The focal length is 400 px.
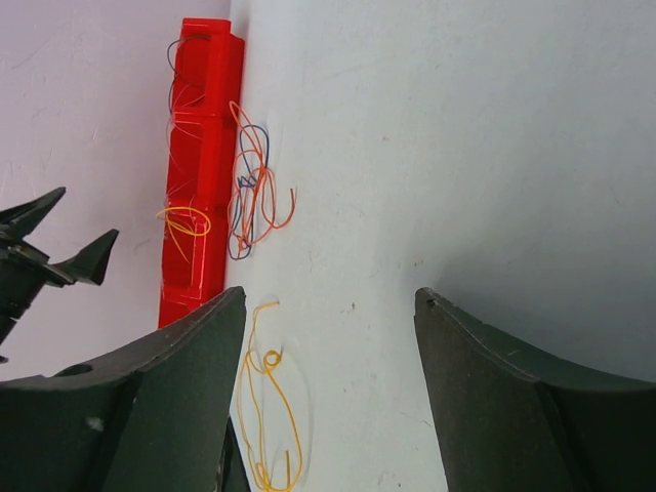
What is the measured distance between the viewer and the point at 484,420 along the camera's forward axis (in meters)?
0.082

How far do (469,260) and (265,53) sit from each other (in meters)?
0.367

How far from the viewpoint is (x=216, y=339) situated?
0.369ft

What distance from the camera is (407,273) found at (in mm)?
168

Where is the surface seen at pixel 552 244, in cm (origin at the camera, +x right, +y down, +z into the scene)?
(6.0, -0.1, 10.8)

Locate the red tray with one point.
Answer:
[200, 154]

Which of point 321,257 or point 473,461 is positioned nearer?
point 473,461

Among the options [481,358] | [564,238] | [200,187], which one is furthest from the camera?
[200,187]

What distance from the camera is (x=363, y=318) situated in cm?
20.0

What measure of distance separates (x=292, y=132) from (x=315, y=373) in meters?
0.186

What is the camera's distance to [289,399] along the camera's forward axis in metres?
0.294

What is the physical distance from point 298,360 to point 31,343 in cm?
68.5

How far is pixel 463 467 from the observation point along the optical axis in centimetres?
9.5

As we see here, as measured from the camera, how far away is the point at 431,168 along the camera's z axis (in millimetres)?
159

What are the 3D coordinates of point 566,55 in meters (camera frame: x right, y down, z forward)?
(0.064, -0.053, 0.108)

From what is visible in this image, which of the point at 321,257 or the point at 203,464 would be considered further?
the point at 321,257

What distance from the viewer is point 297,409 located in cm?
27.8

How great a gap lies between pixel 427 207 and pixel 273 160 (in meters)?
0.236
